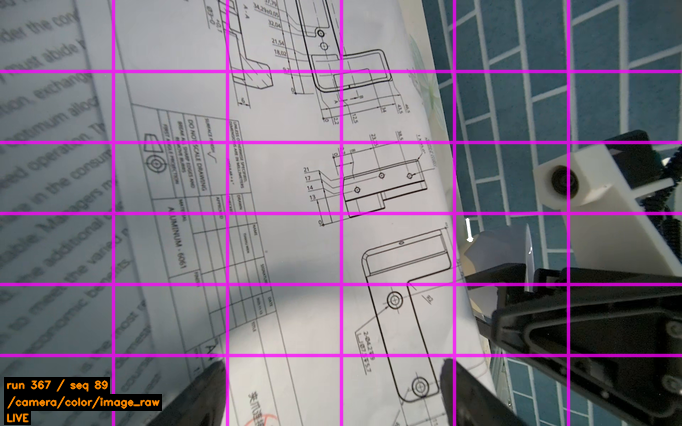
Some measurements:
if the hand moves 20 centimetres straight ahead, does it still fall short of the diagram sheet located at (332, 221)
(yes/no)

No.

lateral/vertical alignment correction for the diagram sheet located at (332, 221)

0.2 centimetres right, 3.1 centimetres up.

